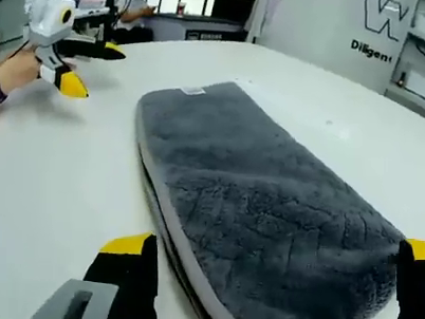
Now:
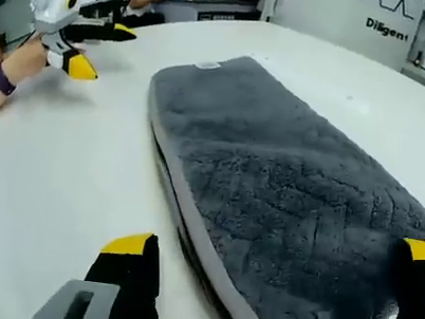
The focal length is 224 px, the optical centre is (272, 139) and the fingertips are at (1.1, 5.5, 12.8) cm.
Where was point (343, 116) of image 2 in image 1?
[322, 142]
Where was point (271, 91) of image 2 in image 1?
[253, 118]
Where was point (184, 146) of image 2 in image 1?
[170, 173]
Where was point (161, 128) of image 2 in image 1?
[148, 152]
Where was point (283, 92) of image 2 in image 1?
[265, 119]
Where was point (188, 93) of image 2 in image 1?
[174, 118]
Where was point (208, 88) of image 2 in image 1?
[193, 114]
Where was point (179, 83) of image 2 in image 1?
[164, 108]
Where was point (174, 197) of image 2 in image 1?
[162, 220]
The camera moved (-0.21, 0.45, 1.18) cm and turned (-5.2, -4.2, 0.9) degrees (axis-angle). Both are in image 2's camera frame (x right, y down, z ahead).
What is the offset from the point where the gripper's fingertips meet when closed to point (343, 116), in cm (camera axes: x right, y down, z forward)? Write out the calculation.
Same point in image 1: (322, 142)
Lens distortion: small
Corrected for the turn = (322, 142) rotated by (5.2, 4.2, -0.9) degrees = (340, 121)
Disparity in y = 121 - 116 = 5 px, too small to triangulate
Estimated depth ~ 31.5 cm
Right of the camera ~ 10.3 cm
Down from the camera ~ -3.3 cm
From the fingertips = (right, down, depth) - fingertips = (10.3, -3.3, 31.5) - (1.1, 5.5, 12.8) = (9.2, -8.8, 18.7) cm
If I closed now, would that point be between the fingertips? no
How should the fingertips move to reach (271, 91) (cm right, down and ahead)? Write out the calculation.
Same point in image 1: (253, 118)
Lens distortion: small
Corrected for the turn = (253, 118) rotated by (5.2, 4.2, -0.9) degrees = (269, 98)
Disparity in y = 98 - 91 = 7 px, too small to triangulate
Estimated depth ~ 26.1 cm
Right of the camera = (x - centre x) * depth / focal length = (271 - 272) * 26.1 / 224 = -0.1 cm
Down from the camera = (y - centre y) * depth / focal length = (91 - 139) * 26.1 / 224 = -5.6 cm
From the fingertips = (right, down, depth) - fingertips = (-0.1, -5.6, 26.1) - (1.1, 5.5, 12.8) = (-1.2, -11.1, 13.3) cm
If I closed now, would that point be between the fingertips? no
